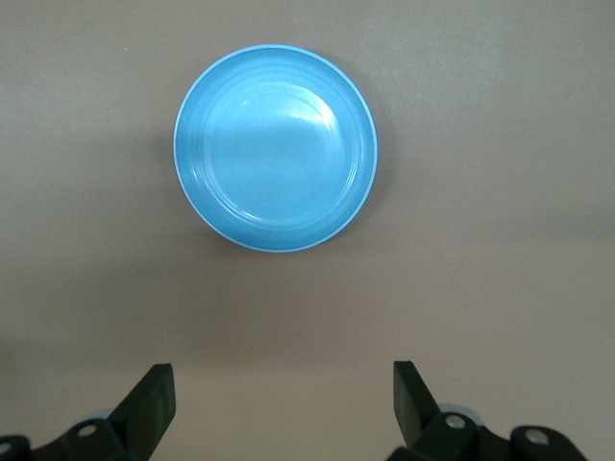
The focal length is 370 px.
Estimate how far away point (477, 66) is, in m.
0.346
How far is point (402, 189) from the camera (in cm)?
38.5
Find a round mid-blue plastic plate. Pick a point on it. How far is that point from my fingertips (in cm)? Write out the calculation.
Where the fingertips would meet: pixel (285, 367), depth ~ 16.4 cm
Round mid-blue plastic plate: pixel (276, 146), depth ~ 37.3 cm
Forward = object depth - fingertip depth = 37.3 - 16.4 = 20.9 cm
Right of the fingertips ~ -2.3 cm
Down from the fingertips ~ -14.6 cm
Straight-line distance = sqrt(forward**2 + right**2 + down**2) = sqrt(20.9**2 + (-2.3)**2 + (-14.6)**2) = 25.6 cm
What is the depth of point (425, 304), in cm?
42.5
